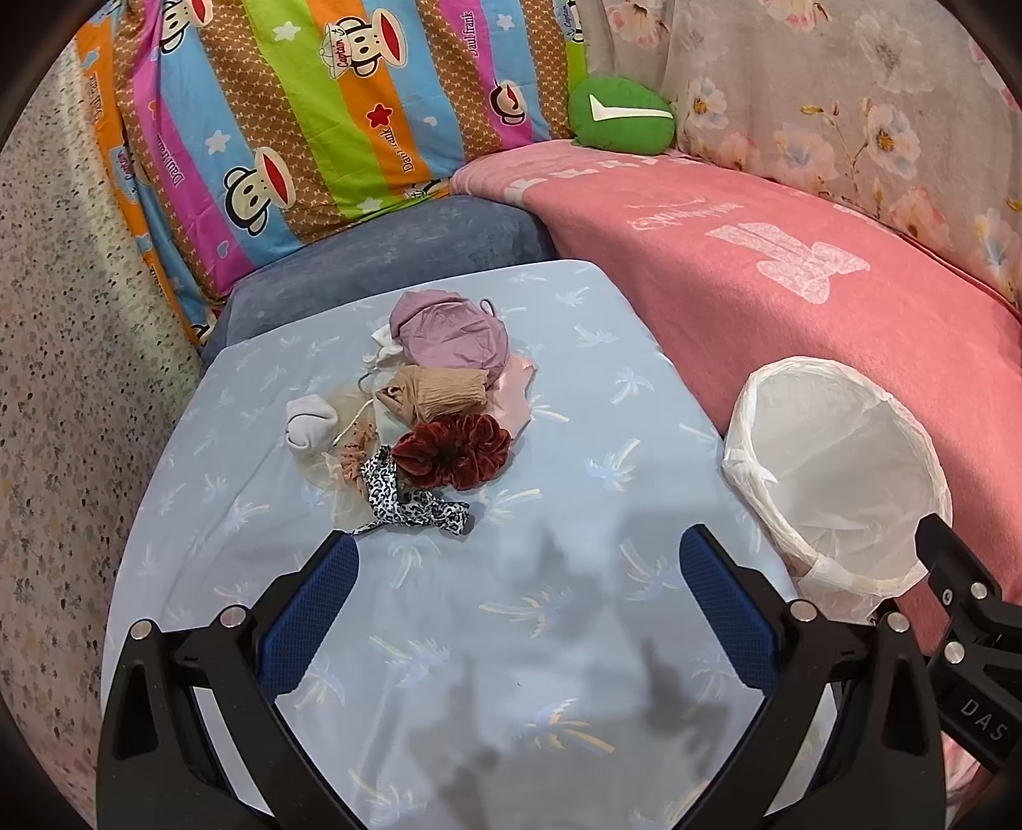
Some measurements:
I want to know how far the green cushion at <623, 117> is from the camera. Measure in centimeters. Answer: 93.8
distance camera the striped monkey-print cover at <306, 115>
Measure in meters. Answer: 0.621
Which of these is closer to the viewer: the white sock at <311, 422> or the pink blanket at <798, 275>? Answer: white sock
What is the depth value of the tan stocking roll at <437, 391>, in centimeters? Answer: 27.2
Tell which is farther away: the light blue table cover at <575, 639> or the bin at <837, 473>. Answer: bin
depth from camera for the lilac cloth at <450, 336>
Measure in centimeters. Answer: 32.8
